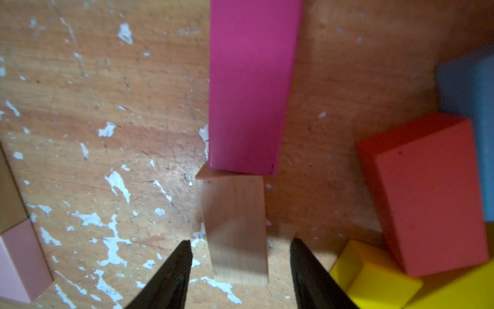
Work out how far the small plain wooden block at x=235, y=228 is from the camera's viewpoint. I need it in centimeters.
8.1 centimetres
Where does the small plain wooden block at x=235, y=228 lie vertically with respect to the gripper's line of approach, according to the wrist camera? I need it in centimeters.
up: 2.2 centimetres
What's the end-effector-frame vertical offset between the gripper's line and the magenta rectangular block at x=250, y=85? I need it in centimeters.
up: 8.0 centimetres
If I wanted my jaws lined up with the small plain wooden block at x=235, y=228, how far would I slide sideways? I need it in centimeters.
left: 0.4 centimetres
